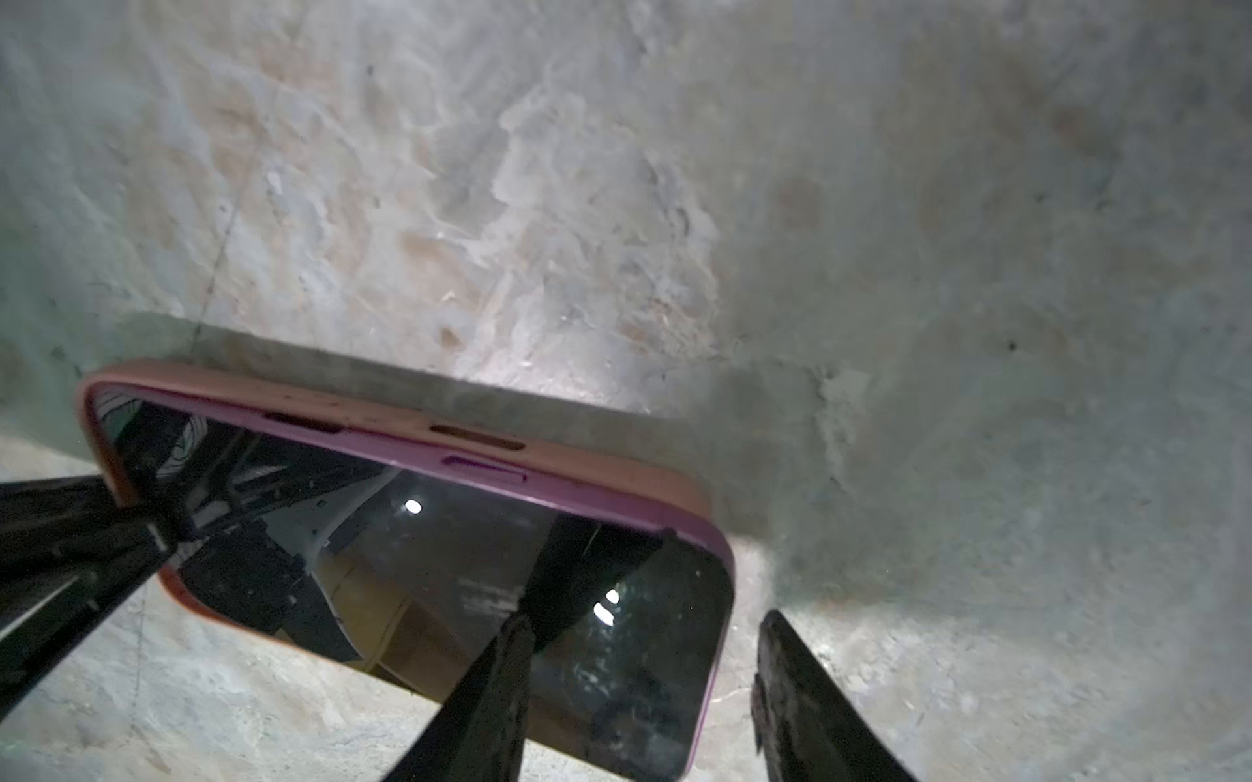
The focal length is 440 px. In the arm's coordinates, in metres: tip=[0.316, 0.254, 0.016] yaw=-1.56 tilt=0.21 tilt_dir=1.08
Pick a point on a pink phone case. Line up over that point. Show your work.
Pink phone case: pixel (610, 468)
Going straight down, the gripper lands at: (639, 635)
Offset right in the image: about -0.008 m
Offset up in the image: about 0.033 m
Image right, in the arm's axes = (cos(yaw), sin(yaw)) = (cos(-1.56), sin(-1.56)) = (0.011, -1.000)
Image up, in the arm's axes = (-sin(yaw), cos(yaw)) = (1.000, 0.011)
Move = offset right * image right + offset up * image up = -0.008 * (0.011, -1.000) + 0.033 * (1.000, 0.011) = (0.033, 0.008) m
Goal = tip + move = (0.316, 0.254) + (0.033, 0.008) = (0.349, 0.262) m
Distance to move = sqrt(0.033^2 + 0.008^2) = 0.034 m
Lined up to begin with (within 0.02 m)? 0.034 >= 0.02, so no
